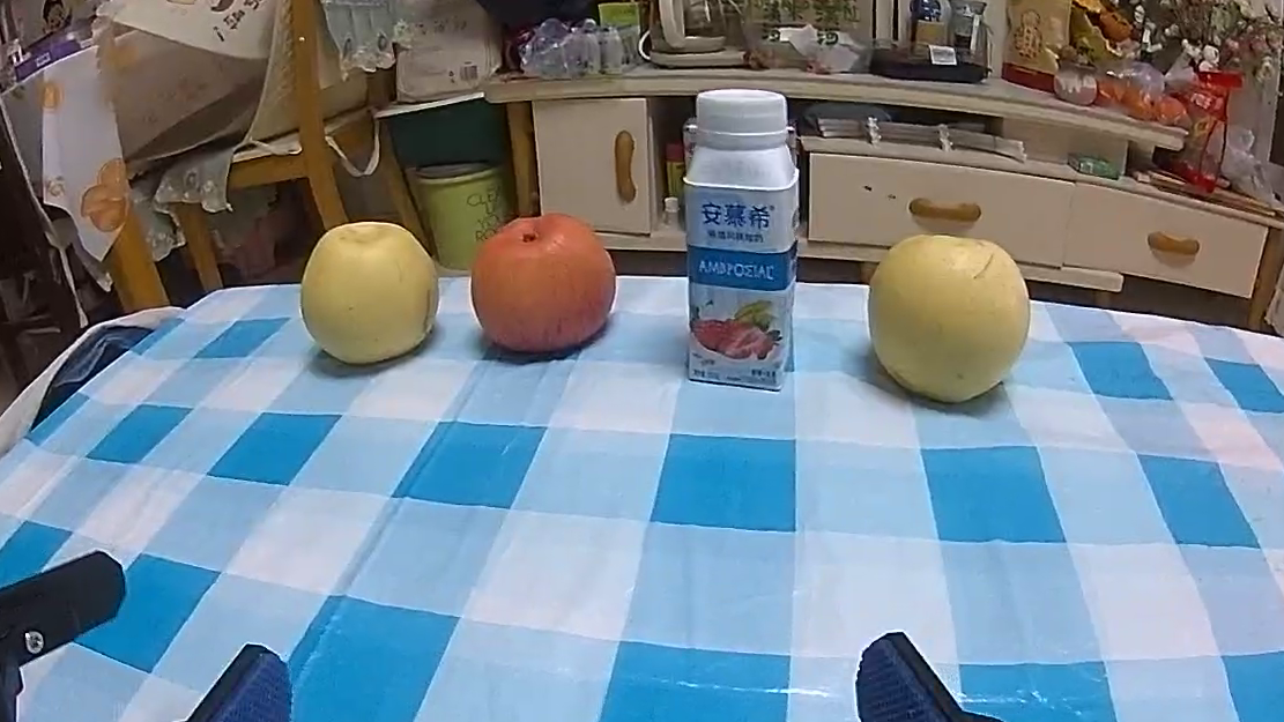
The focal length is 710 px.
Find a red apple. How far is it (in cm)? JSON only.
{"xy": [540, 270], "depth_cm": 34.6}
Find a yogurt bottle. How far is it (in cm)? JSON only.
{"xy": [740, 177], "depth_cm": 27.4}
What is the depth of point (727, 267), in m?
0.299
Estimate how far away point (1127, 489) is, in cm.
23.7
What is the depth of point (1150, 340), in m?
0.325
